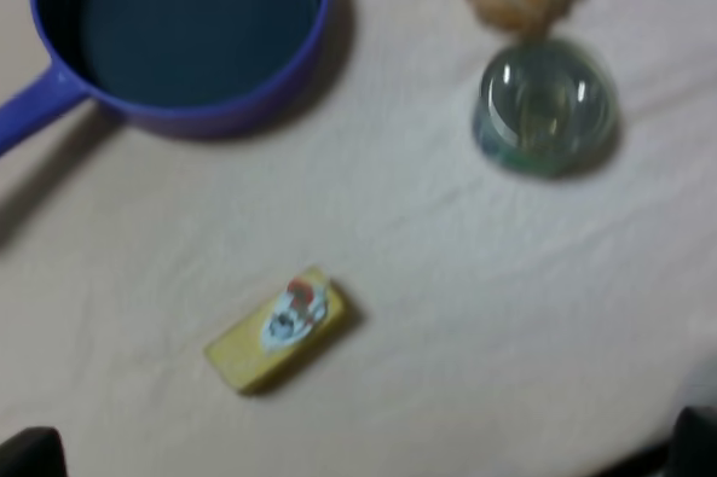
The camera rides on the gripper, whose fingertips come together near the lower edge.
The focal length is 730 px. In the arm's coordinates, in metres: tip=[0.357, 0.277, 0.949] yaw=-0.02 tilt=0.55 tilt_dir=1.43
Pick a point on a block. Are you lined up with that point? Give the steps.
Block: pixel (282, 330)
Going straight down, the gripper lands at: (305, 425)
Gap right in the picture ≈ -0.012 m
Gap up in the picture ≈ 0.043 m
Picture right, in the arm's axes = (cos(yaw), sin(yaw)) = (cos(-0.02), sin(-0.02)) = (1.000, -0.020)
Picture up, in the arm's axes = (-sin(yaw), cos(yaw)) = (0.020, 1.000)
Move = gap right · picture right + gap up · picture up = -0.012 · (1.000, -0.020) + 0.043 · (0.020, 1.000) = (-0.011, 0.043) m
Goal = tip + move = (0.357, 0.277) + (-0.011, 0.043) = (0.346, 0.320) m
Length of the move = √((-0.011)² + 0.043²) = 0.044 m
Lined up (within 0.02 m)? 0.044 ≥ 0.02, so no
